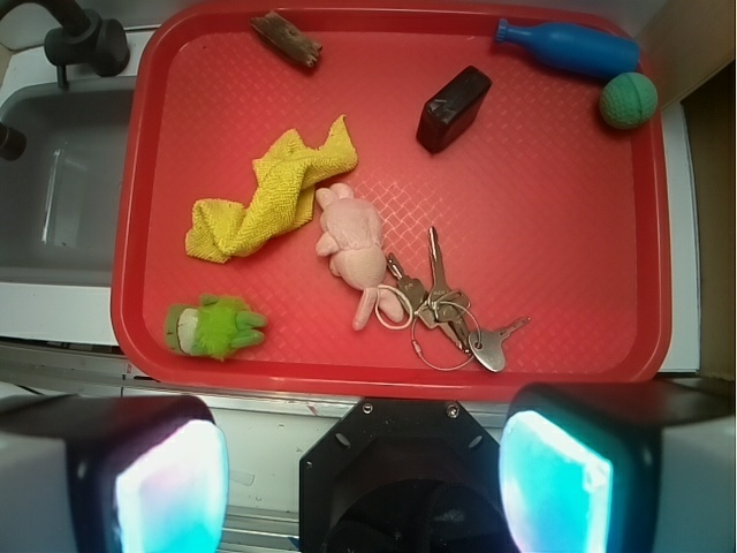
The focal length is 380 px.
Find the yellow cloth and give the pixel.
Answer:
(271,196)

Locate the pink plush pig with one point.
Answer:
(351, 244)

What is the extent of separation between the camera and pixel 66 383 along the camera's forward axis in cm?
29.9

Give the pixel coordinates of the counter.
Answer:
(289, 432)

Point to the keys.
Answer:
[443,312]

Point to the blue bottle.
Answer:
(570,48)

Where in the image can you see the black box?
(451, 110)
